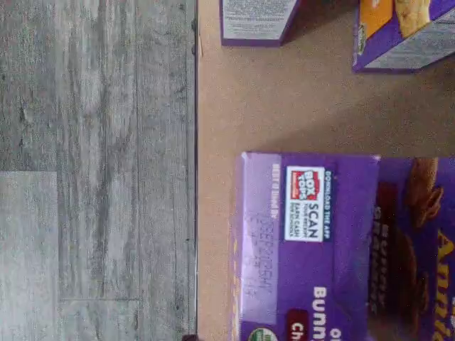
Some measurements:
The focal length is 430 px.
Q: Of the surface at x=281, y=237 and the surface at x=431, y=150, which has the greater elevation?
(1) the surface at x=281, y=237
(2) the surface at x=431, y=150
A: 1
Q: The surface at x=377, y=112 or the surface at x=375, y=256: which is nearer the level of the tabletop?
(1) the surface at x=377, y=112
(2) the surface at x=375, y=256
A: 1
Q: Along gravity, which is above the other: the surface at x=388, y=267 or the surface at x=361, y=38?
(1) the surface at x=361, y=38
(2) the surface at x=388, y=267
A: 2
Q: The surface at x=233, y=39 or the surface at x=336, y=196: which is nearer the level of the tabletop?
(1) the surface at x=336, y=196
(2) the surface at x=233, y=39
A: 2
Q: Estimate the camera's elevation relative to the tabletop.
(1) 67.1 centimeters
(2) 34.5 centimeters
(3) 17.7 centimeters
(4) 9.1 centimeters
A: 2
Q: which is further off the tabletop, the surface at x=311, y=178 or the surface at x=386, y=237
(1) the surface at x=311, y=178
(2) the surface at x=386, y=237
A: 1
